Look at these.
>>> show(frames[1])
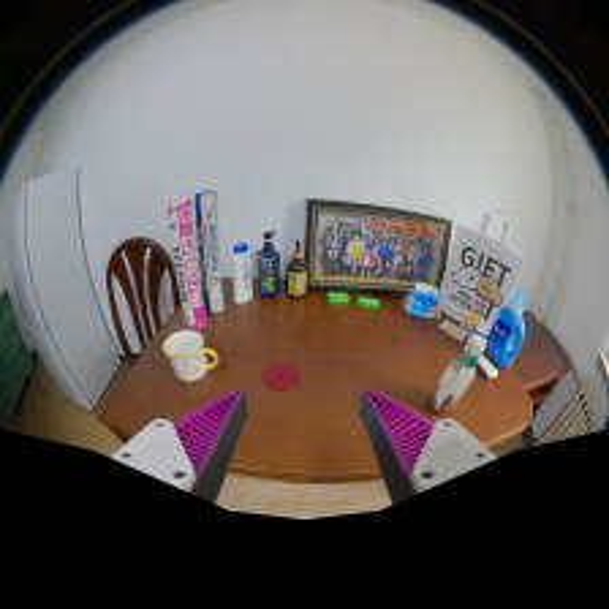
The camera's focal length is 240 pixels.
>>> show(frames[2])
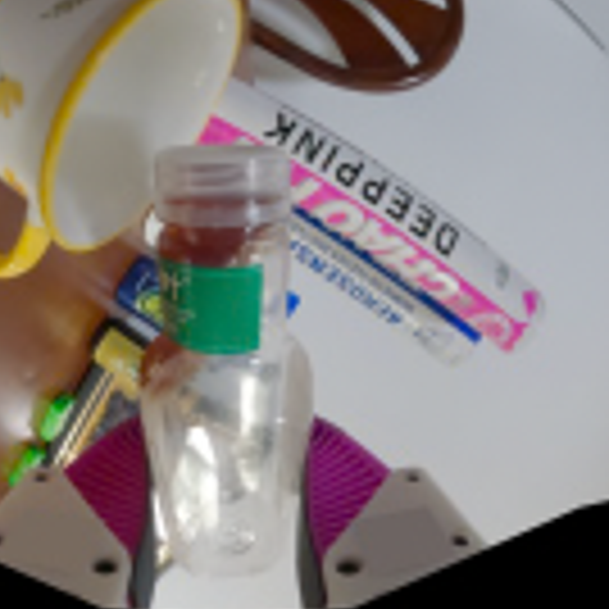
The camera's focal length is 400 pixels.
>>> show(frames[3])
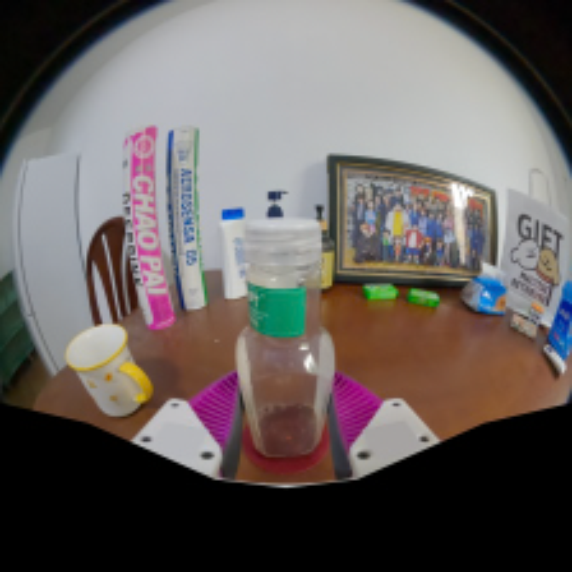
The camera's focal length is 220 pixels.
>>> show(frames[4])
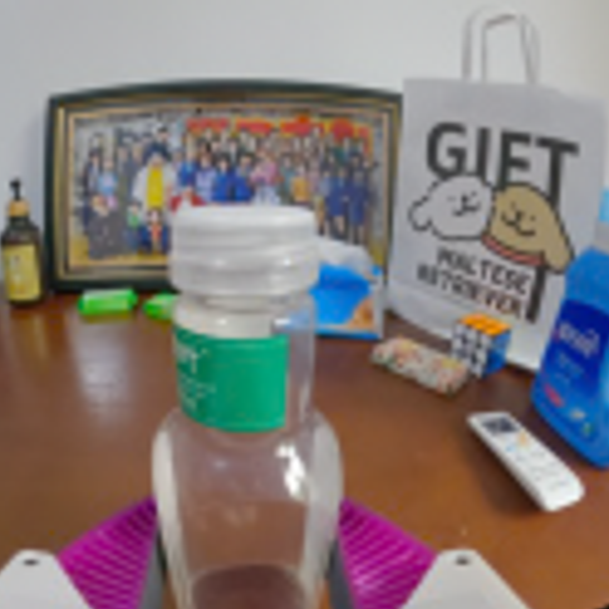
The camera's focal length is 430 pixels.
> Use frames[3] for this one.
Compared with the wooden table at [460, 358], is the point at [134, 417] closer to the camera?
yes
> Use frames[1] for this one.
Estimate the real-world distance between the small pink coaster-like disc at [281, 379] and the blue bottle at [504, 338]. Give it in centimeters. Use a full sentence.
Going straight from the small pink coaster-like disc at [281, 379] to the blue bottle at [504, 338] covers 69.1 cm.
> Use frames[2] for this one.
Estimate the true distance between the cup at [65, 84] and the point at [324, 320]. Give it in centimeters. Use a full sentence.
The straight-line distance between the cup at [65, 84] and the point at [324, 320] is 62.4 cm.
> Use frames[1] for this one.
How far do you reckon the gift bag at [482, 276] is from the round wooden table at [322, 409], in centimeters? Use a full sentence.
The round wooden table at [322, 409] lies at a distance from the gift bag at [482, 276] of about 69.9 cm.
